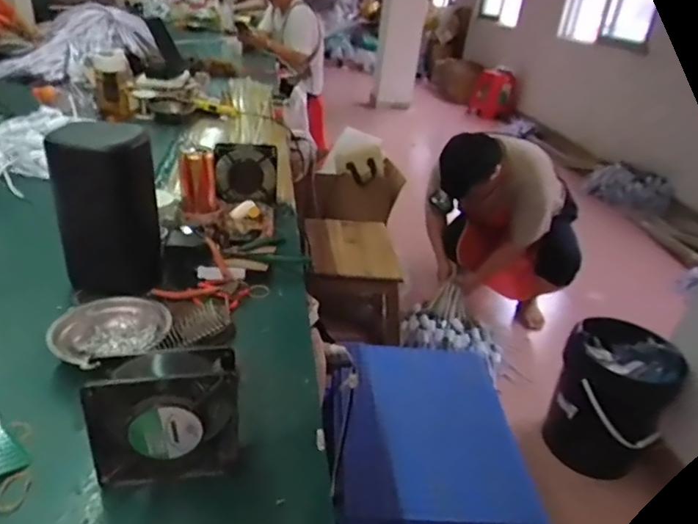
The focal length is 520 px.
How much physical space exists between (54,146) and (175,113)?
1094 mm

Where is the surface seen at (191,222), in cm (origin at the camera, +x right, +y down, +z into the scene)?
(-26.7, -6.6, 88.6)

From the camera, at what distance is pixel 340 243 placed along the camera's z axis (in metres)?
1.639

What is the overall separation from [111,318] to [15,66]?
184.5 cm

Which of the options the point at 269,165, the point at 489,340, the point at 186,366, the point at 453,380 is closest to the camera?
the point at 186,366

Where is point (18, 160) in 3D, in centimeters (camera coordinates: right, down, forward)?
(-71.3, -21.9, 113.4)

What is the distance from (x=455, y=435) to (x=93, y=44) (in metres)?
2.291

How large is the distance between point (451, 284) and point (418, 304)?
19.0 centimetres

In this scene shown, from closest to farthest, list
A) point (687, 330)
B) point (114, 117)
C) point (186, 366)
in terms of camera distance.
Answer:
point (186, 366) < point (687, 330) < point (114, 117)

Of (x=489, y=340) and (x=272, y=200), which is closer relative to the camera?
(x=272, y=200)

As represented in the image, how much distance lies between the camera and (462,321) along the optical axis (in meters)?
1.981

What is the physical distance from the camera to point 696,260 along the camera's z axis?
2446 mm

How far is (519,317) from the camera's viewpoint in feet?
7.410

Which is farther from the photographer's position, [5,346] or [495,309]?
[495,309]

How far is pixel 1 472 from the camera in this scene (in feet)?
1.497

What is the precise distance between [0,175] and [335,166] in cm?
140.1

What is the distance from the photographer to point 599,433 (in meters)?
1.454

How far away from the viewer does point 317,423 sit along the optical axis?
548 mm

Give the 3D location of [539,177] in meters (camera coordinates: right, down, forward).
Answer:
(0.674, -0.300, 1.851)

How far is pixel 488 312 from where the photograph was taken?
2.301 meters

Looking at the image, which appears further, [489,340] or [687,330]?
[489,340]

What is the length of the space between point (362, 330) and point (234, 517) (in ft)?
5.331

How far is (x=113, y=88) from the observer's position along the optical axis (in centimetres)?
155.6
